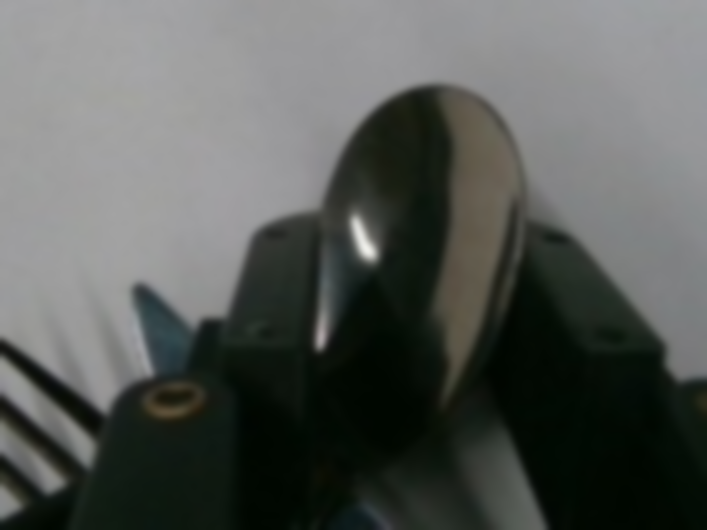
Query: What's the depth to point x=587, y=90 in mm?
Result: 127 mm
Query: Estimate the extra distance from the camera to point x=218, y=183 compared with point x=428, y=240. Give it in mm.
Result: 42 mm
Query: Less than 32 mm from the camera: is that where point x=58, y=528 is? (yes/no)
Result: no
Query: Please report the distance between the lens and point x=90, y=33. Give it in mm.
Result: 135 mm
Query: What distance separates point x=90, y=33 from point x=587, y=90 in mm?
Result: 87 mm
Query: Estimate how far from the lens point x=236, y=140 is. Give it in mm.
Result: 126 mm
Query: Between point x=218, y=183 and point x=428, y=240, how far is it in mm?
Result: 52 mm
